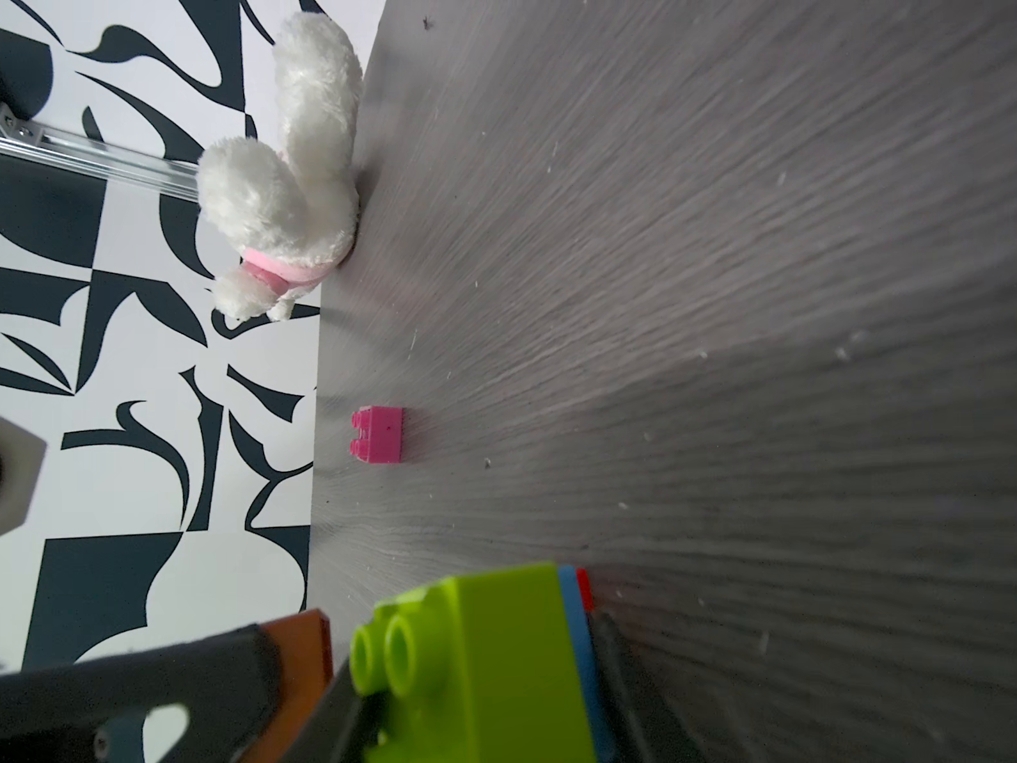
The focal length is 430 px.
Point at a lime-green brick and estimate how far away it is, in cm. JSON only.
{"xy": [465, 651], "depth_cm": 6.4}
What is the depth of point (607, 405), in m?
0.110
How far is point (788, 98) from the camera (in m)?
0.076
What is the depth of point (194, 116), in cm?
56.6
